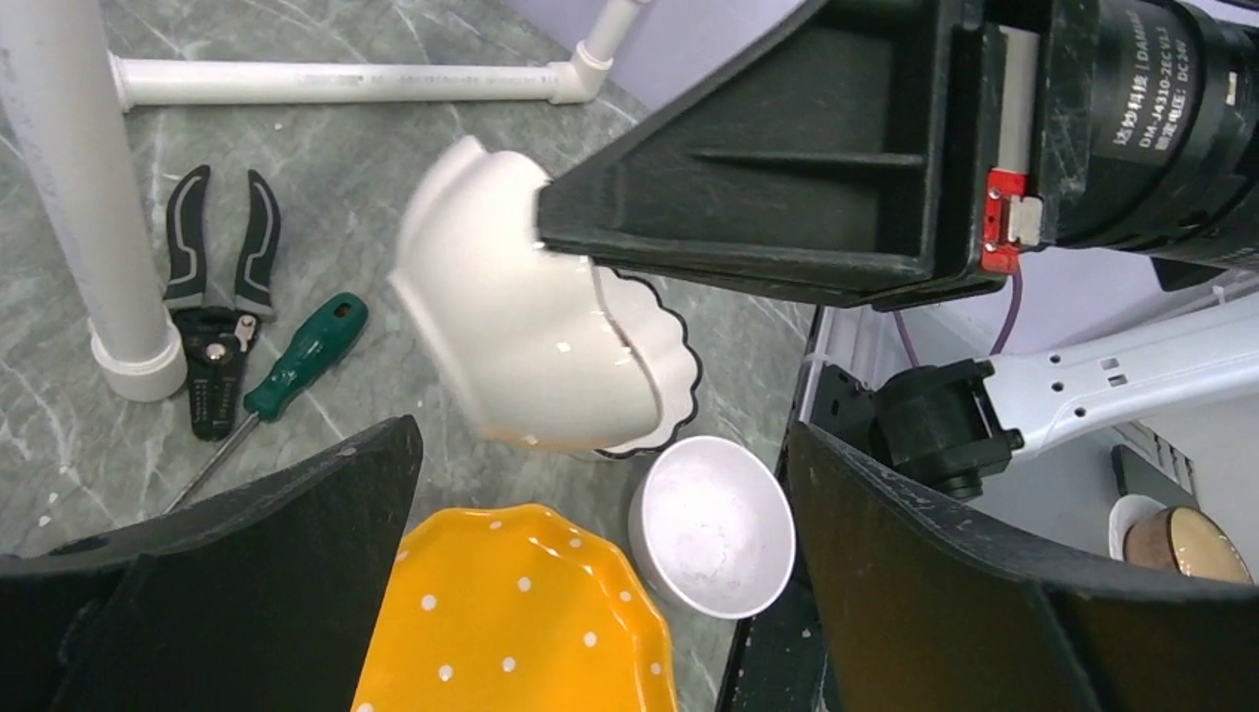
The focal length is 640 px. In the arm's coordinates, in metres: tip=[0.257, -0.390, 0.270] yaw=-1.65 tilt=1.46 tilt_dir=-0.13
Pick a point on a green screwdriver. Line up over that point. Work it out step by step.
Green screwdriver: pixel (325, 337)
Going straight down, the gripper lands at: (600, 435)
Error right in the picture ≈ -0.080 m
Error up in the picture ≈ 0.135 m
Picture right, in the arm's axes = (cos(yaw), sin(yaw)) = (cos(-1.65), sin(-1.65)) = (-0.079, -0.997)
Picture up, in the arm's axes = (-sin(yaw), cos(yaw)) = (0.997, -0.079)
Move = error right · picture right + error up · picture up = -0.080 · (-0.079, -0.997) + 0.135 · (0.997, -0.079) = (0.141, 0.069) m
Goal = tip + move = (0.257, -0.390) + (0.141, 0.069) = (0.398, -0.321) m
Distance to move = √(0.141² + 0.069²) = 0.157 m
Lined up already (within 0.02 m)? 0.157 ≥ 0.02, so no
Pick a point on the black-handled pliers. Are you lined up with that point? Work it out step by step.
Black-handled pliers: pixel (216, 327)
Going straight down, the gripper lands at: (600, 435)
Error right in the picture ≈ -0.136 m
Error up in the picture ≈ 0.136 m
Picture right, in the arm's axes = (cos(yaw), sin(yaw)) = (cos(-1.65), sin(-1.65)) = (-0.079, -0.997)
Picture up, in the arm's axes = (-sin(yaw), cos(yaw)) = (0.997, -0.079)
Move = error right · picture right + error up · picture up = -0.136 · (-0.079, -0.997) + 0.136 · (0.997, -0.079) = (0.146, 0.125) m
Goal = tip + move = (0.257, -0.390) + (0.146, 0.125) = (0.403, -0.265) m
Distance to move = √(0.146² + 0.125²) = 0.192 m
Lined up (within 0.02 m)? 0.192 ≥ 0.02, so no
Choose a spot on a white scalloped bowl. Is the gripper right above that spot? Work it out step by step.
White scalloped bowl: pixel (548, 381)
Going straight down, the gripper lands at: (600, 435)
Error right in the picture ≈ -0.015 m
Error up in the picture ≈ 0.008 m
Picture right, in the arm's axes = (cos(yaw), sin(yaw)) = (cos(-1.65), sin(-1.65)) = (-0.079, -0.997)
Picture up, in the arm's axes = (-sin(yaw), cos(yaw)) = (0.997, -0.079)
Move = error right · picture right + error up · picture up = -0.015 · (-0.079, -0.997) + 0.008 · (0.997, -0.079) = (0.009, 0.014) m
Goal = tip + move = (0.257, -0.390) + (0.009, 0.014) = (0.266, -0.376) m
Distance to move = √(0.009² + 0.014²) = 0.017 m
Lined up (within 0.02 m)? 0.017 < 0.02, so yes
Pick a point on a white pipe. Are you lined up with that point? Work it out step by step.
White pipe: pixel (58, 95)
Going straight down, the gripper lands at: (600, 435)
Error right in the picture ≈ -0.142 m
Error up in the picture ≈ 0.078 m
Picture right, in the arm's axes = (cos(yaw), sin(yaw)) = (cos(-1.65), sin(-1.65)) = (-0.079, -0.997)
Picture up, in the arm's axes = (-sin(yaw), cos(yaw)) = (0.997, -0.079)
Move = error right · picture right + error up · picture up = -0.142 · (-0.079, -0.997) + 0.078 · (0.997, -0.079) = (0.089, 0.135) m
Goal = tip + move = (0.257, -0.390) + (0.089, 0.135) = (0.346, -0.255) m
Distance to move = √(0.089² + 0.135²) = 0.162 m
Lined up (within 0.02 m)? 0.162 ≥ 0.02, so no
